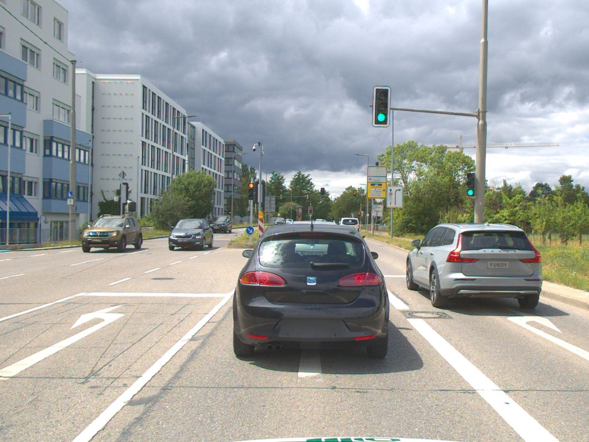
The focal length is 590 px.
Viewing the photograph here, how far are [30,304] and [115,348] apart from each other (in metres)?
4.83

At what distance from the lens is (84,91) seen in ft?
249

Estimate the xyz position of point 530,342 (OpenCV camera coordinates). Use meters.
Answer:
(3.03, 1.48, 7.50)

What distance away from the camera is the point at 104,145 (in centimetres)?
7843

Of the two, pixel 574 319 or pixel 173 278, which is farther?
pixel 173 278

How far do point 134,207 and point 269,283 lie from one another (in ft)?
225

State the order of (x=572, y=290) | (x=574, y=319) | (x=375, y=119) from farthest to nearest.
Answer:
(x=375, y=119) → (x=572, y=290) → (x=574, y=319)

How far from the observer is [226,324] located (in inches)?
341

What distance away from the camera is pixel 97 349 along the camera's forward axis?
23.3ft

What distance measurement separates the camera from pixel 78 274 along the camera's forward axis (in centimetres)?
1669

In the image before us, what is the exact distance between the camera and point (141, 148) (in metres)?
78.4

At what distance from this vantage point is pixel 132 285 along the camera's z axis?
13.7 metres

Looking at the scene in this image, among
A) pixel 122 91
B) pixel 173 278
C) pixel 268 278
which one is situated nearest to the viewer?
pixel 268 278

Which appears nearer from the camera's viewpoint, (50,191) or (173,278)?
(173,278)

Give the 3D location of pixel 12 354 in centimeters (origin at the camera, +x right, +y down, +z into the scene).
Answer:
(-313, 141, 678)

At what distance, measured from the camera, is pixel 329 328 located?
6.09 metres

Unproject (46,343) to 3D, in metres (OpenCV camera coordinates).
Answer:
(-2.99, 1.40, 7.32)

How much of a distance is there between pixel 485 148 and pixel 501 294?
12.9 m

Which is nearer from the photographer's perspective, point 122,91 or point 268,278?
point 268,278

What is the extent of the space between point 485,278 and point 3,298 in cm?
898

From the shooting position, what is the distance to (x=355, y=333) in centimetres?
601

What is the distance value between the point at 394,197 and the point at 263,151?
12.4m

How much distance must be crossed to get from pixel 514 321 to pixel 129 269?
482 inches
